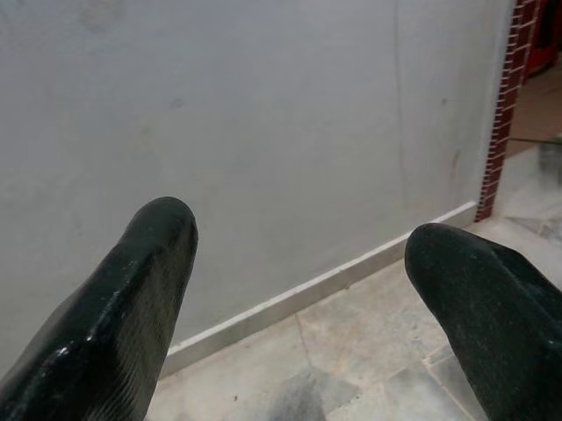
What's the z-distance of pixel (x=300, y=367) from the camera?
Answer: Around 90.5 centimetres
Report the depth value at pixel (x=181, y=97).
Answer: Around 62.3 centimetres
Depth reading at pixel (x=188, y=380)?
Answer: Around 93.4 centimetres
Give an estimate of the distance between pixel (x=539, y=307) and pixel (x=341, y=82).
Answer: Around 75.3 centimetres
